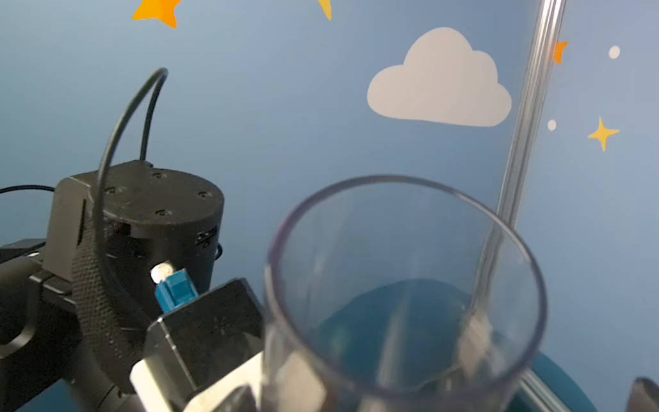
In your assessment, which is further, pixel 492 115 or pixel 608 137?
pixel 492 115

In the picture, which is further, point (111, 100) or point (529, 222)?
point (529, 222)

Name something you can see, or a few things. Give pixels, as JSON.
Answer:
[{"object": "bowl", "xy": [399, 339]}]

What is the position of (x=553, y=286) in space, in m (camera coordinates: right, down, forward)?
(0.438, 0.148, 0.778)

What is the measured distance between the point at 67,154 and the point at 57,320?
413mm

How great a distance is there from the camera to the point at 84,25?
59.0 centimetres

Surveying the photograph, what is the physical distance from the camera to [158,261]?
244 millimetres

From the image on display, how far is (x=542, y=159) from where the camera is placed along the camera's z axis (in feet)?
2.592

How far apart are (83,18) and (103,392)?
47.7 cm

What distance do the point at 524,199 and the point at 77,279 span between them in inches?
31.59

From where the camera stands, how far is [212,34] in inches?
24.65

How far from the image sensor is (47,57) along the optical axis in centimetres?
59.3

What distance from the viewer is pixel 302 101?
68.9 cm

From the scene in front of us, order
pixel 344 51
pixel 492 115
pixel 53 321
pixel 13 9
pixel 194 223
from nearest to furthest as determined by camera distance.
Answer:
pixel 194 223 → pixel 53 321 → pixel 13 9 → pixel 344 51 → pixel 492 115

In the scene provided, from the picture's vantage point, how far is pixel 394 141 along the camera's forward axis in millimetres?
755

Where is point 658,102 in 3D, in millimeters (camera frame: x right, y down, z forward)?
(503, -147, 556)

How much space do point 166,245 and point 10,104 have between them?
18.75 inches

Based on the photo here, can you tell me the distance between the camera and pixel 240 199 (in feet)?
2.354
